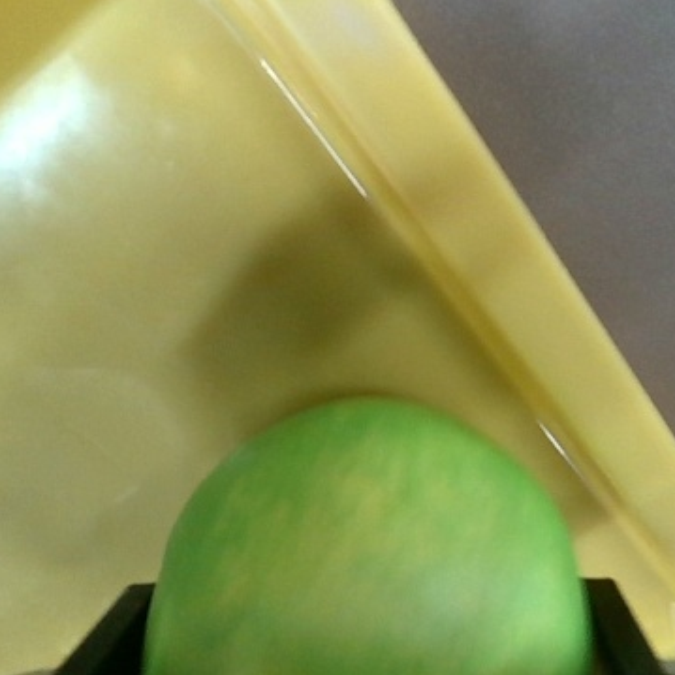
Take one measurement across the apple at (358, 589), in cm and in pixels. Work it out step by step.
Actual size ≈ 7.2 cm
Edge pixels: (155, 589), (583, 589)
Apparent size = 583 - 155 = 428 px
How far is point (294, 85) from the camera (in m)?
0.12
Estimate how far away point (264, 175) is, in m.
0.13
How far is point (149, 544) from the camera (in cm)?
17.7
